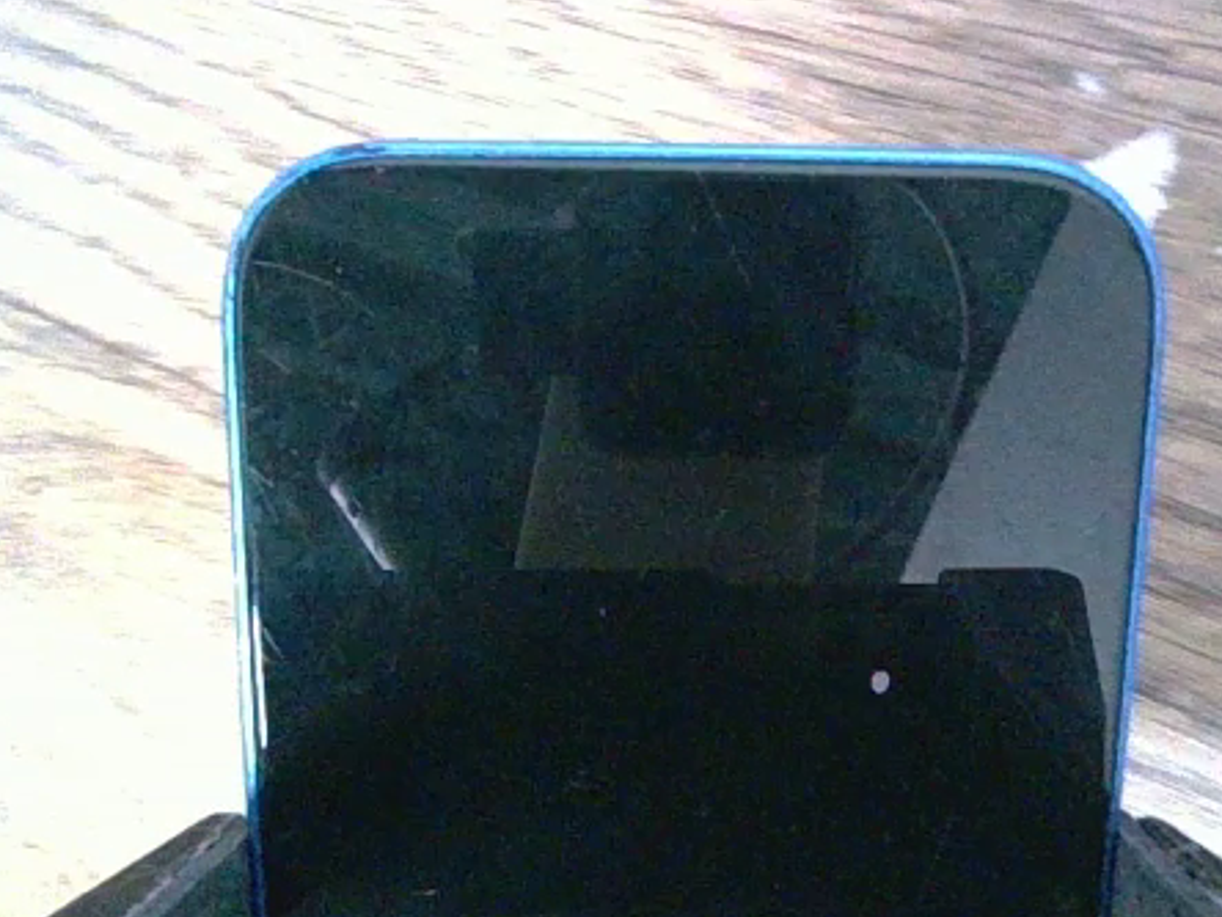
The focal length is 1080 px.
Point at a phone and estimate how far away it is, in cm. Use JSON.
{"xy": [692, 488], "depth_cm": 8.5}
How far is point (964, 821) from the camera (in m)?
0.087
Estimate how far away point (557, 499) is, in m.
0.085
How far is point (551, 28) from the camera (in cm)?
16.3
